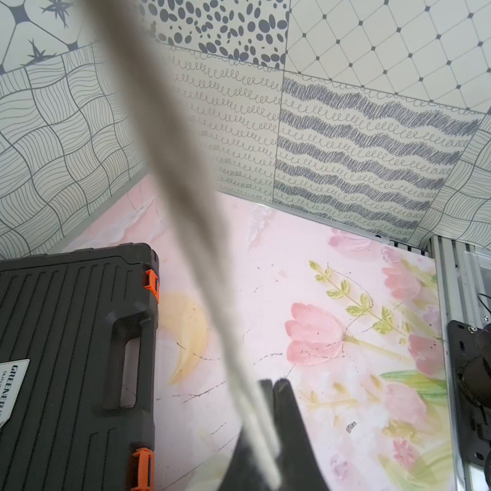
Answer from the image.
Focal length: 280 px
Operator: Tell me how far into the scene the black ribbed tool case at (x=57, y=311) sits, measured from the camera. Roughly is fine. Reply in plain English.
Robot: Looking through the camera, the black ribbed tool case at (x=57, y=311) is about 0.37m away.
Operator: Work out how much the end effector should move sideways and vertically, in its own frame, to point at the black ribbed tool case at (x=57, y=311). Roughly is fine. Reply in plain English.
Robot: The in-plane displacement from the gripper axis to the black ribbed tool case at (x=57, y=311) amounts to 0.29m to the left and 0.16m down.
